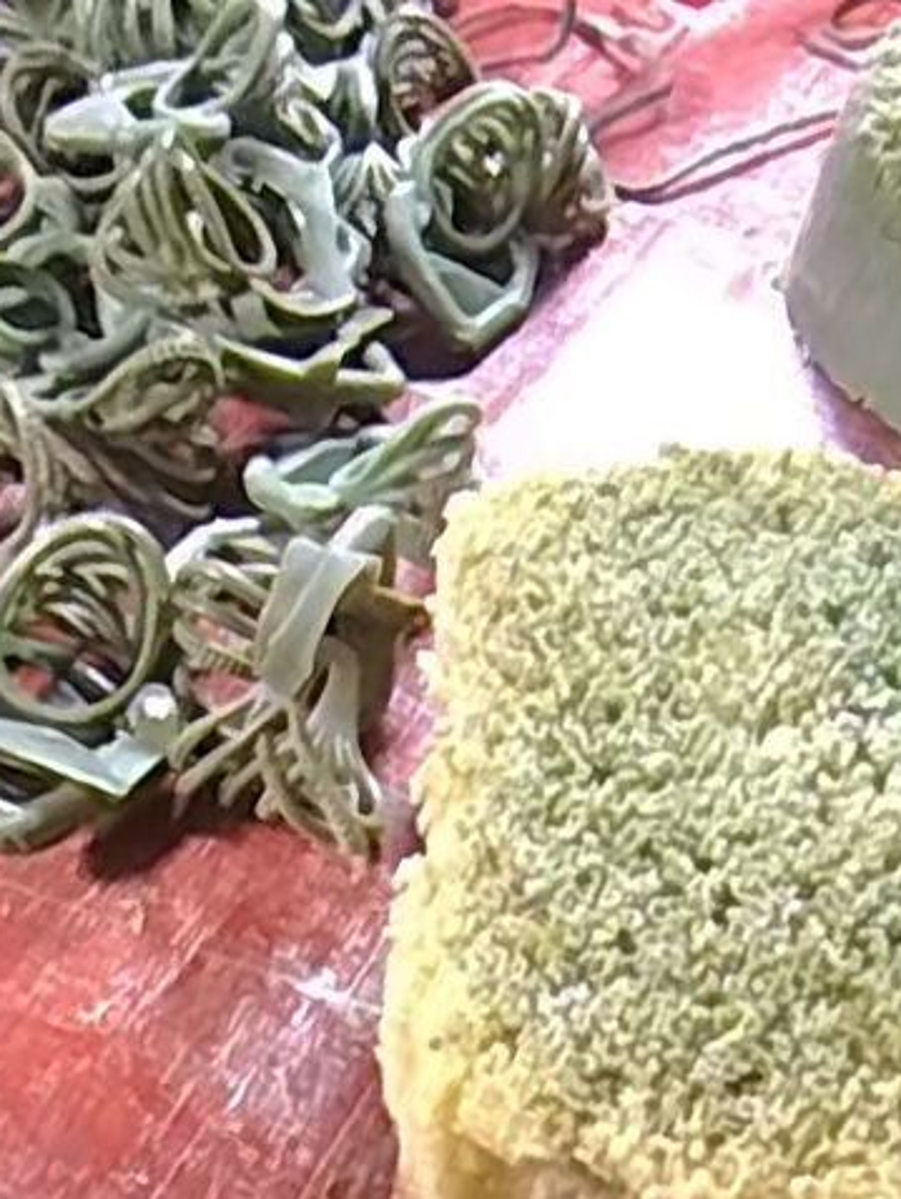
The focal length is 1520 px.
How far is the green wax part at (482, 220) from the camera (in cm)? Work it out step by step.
Edges: (399, 291), (581, 109)
Physical size ≈ 4.6 cm
Size in the image = √((581 − 399)² + (291 − 109)²) = 257 px
Distance = focal length × physical size / size in the image = 1520 × 4.6 / 257 = 27.2 cm
